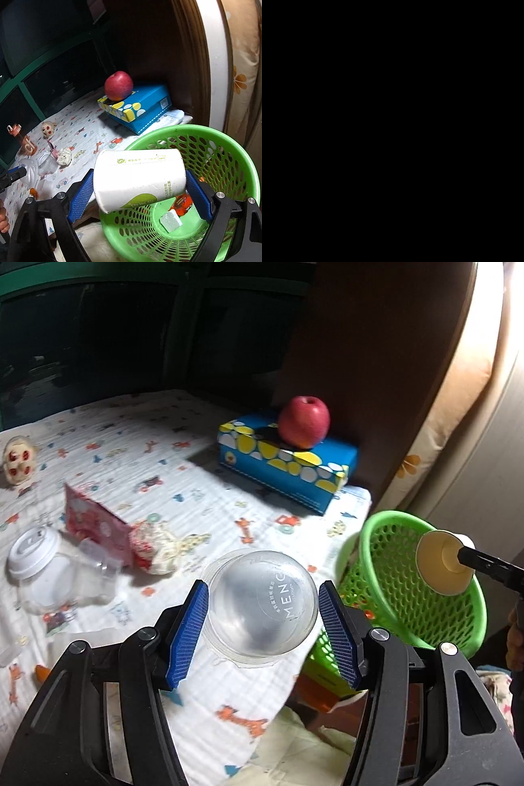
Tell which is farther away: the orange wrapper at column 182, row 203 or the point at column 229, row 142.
Looks like the orange wrapper at column 182, row 203.
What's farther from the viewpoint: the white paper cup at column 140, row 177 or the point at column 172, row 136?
the point at column 172, row 136
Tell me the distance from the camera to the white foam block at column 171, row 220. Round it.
I'd say 27 cm.
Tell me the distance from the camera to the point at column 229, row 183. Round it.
That's 18 cm.
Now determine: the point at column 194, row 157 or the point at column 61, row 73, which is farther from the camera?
The point at column 61, row 73 is further away.
